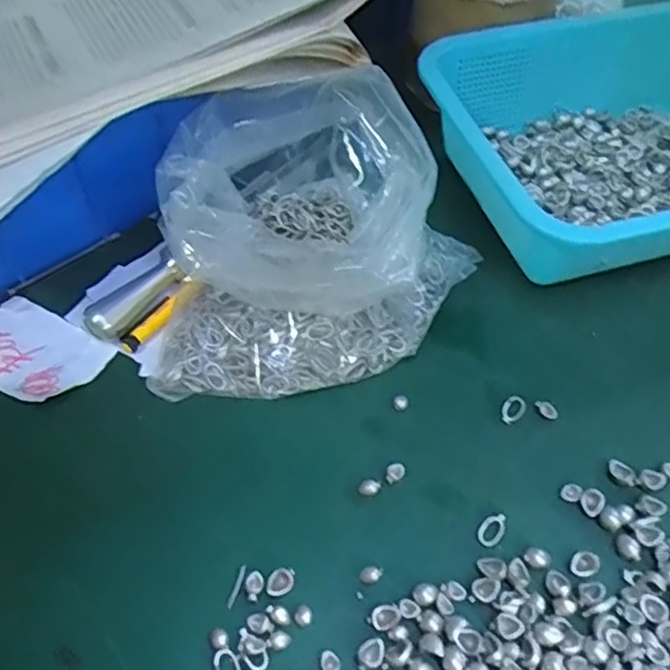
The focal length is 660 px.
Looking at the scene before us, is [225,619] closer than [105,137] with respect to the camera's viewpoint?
Yes

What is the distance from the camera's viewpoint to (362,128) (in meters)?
0.338

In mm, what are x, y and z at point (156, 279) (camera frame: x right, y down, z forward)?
(-104, -32, 380)

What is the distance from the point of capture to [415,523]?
12.31 inches

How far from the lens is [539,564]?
0.300m

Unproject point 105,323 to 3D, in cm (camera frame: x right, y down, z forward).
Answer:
(-12.6, -0.7, 36.1)

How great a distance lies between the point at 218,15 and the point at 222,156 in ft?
0.256

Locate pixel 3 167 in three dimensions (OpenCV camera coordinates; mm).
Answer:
(-165, -83, 326)

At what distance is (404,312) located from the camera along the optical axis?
0.365 metres

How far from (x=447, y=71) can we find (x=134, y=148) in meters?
0.200

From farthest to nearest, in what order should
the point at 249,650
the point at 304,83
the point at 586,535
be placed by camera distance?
the point at 304,83, the point at 586,535, the point at 249,650

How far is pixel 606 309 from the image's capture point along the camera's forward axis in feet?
1.302

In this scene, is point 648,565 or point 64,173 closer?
point 648,565

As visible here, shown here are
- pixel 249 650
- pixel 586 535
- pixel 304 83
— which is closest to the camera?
pixel 249 650

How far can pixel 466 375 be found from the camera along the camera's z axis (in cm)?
36.0

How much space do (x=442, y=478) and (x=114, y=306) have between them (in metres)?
0.203

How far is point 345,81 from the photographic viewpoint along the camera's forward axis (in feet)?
1.117

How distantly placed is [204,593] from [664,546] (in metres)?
0.213

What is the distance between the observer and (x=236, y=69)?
344 mm

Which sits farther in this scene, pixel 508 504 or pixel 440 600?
pixel 508 504

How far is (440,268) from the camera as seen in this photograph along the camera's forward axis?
1.270 feet

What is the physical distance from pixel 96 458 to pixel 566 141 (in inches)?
14.51

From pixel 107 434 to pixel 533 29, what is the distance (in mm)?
381
